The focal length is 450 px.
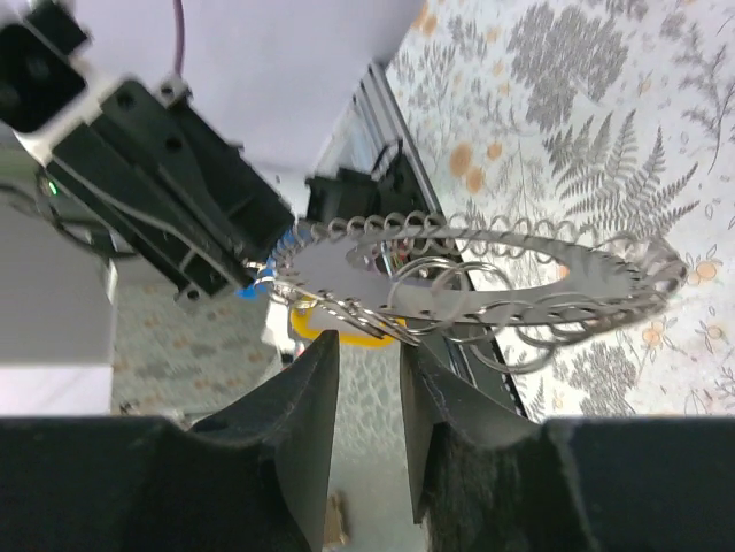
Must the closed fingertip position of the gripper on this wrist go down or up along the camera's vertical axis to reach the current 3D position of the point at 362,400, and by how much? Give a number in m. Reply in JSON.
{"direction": "down", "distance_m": 0.164}

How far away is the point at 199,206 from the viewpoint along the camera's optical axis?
177 millimetres

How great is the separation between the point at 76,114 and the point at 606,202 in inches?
14.87

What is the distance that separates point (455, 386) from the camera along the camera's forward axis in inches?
3.67

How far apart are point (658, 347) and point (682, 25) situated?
0.243m

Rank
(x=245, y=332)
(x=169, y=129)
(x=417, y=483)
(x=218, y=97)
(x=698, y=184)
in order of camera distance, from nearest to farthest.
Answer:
1. (x=417, y=483)
2. (x=169, y=129)
3. (x=698, y=184)
4. (x=218, y=97)
5. (x=245, y=332)

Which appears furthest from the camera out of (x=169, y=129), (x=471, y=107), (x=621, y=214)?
(x=471, y=107)

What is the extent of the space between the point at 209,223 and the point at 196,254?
55 millimetres

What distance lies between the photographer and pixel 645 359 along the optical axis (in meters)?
0.340

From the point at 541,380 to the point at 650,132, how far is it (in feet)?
0.748

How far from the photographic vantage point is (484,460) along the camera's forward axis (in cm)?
4.6

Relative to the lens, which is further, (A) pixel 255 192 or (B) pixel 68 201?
(B) pixel 68 201

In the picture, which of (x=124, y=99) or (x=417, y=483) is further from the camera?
(x=124, y=99)

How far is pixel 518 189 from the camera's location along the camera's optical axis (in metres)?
0.461

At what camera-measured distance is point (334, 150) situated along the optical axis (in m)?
0.843

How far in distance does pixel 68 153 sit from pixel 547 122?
1.312 feet

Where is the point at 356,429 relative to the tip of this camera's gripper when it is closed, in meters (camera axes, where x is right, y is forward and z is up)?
(-0.023, 0.547, -0.211)

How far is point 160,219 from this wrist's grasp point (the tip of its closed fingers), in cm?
10.2

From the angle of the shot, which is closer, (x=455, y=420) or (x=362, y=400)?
(x=455, y=420)

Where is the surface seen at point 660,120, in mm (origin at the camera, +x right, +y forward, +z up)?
(224, 343, 124)

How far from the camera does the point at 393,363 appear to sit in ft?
2.041

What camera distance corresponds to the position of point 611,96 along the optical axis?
38.0cm

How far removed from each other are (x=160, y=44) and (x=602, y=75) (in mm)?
577

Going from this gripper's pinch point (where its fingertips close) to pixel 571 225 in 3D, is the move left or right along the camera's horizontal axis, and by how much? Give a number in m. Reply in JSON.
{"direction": "right", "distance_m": 0.177}

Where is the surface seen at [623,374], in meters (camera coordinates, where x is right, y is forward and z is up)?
(0.199, 0.354, -0.074)

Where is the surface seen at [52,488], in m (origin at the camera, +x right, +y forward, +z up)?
(-0.022, 0.031, -0.014)

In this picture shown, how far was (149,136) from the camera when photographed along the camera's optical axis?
7.87 inches
